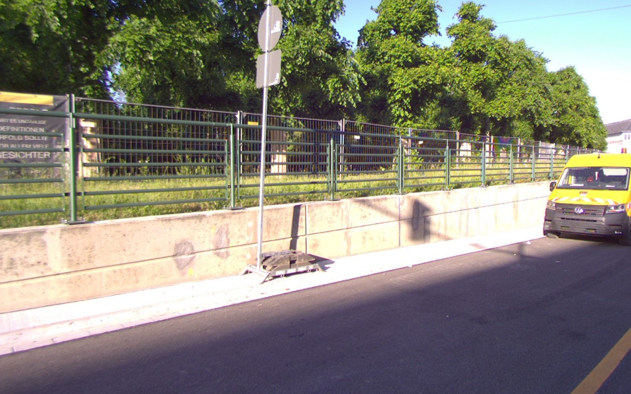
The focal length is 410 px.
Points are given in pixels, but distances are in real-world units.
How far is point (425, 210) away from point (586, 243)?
15.4ft

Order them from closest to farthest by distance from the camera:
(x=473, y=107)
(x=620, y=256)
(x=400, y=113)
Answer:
(x=620, y=256)
(x=400, y=113)
(x=473, y=107)

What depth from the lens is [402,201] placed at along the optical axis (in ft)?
27.7

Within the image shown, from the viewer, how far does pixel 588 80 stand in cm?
4403

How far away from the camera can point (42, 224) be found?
16.6ft

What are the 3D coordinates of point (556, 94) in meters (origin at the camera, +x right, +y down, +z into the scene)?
(19.92, -8.16, 32.70)

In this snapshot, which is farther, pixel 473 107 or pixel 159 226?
pixel 473 107

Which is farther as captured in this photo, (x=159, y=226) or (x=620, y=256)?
(x=620, y=256)

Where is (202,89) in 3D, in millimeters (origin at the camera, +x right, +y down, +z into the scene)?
(-5333, -4945, 19686)

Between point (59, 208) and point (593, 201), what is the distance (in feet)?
37.8

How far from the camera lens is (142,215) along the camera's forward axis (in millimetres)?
5344

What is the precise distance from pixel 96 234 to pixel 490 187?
9645 millimetres

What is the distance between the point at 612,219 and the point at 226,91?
54.4ft

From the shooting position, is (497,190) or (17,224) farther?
(497,190)

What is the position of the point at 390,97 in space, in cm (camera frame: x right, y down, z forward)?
(367, -461, 1958)

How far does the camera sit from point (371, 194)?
27.2ft

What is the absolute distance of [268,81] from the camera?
5.68 metres

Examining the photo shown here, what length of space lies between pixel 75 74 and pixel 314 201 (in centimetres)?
841

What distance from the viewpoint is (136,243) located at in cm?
510

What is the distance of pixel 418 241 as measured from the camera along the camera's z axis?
892 centimetres

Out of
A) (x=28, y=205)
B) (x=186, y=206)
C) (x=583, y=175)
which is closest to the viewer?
(x=28, y=205)

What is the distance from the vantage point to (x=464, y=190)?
33.2ft

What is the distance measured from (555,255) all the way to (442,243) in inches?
88.9
